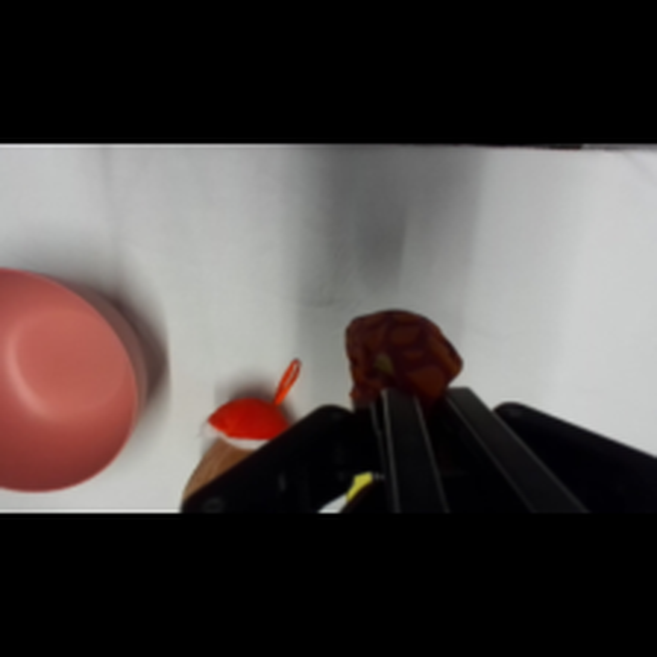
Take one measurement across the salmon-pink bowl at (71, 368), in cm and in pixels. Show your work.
Physical span ≈ 15.9 cm
Edges: (73, 288), (73, 485)
Apparent span = 485 - 288 = 197 px
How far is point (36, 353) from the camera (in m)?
0.311
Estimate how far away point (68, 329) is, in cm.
30.8
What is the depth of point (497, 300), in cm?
31.4
